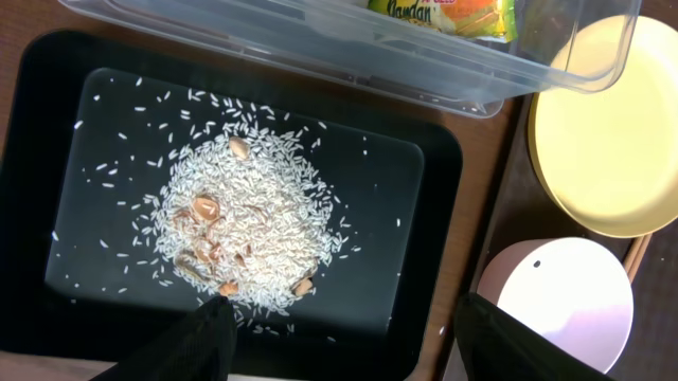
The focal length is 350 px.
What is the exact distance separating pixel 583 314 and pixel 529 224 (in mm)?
89

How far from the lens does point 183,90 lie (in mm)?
239

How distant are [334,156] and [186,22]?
135 millimetres

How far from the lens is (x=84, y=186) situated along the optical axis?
0.231 m

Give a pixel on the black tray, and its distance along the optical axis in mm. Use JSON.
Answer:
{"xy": [440, 229], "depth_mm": 250}

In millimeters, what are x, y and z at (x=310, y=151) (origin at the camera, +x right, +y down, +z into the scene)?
(-23, -29, 258)

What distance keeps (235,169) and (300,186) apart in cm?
4.8

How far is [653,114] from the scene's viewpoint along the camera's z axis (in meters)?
0.311

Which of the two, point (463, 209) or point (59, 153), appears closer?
point (59, 153)

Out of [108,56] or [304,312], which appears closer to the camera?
[108,56]

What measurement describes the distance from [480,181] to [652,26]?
19.5cm

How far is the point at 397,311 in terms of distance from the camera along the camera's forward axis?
0.275 metres

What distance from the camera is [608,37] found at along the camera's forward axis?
0.623 feet

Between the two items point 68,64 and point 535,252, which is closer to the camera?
point 68,64

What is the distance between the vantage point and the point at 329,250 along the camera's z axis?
265 millimetres

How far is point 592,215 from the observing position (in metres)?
0.304

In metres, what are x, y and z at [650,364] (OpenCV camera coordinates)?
(0.299, 0.168, 0.330)

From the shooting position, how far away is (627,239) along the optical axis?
317 mm
